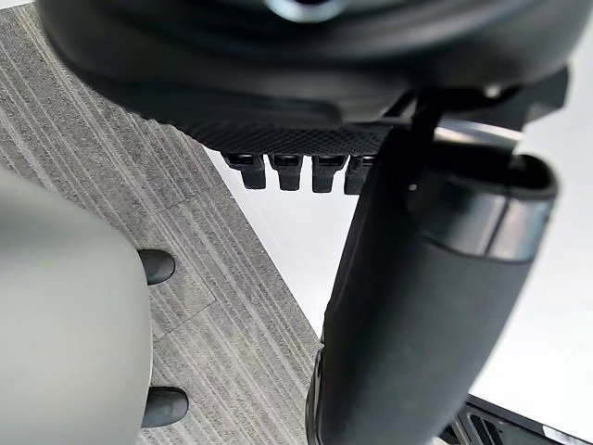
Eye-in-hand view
Q1. What depth does the camera see the point at [477, 27] at?
A1. 39 millimeters

Q2. How far back from the lens is the point at [315, 148]?
A2. 82 millimeters

Q3. Could you tell me how far apart the point at [561, 196] and the point at [169, 243] really are?
A3. 596 millimeters

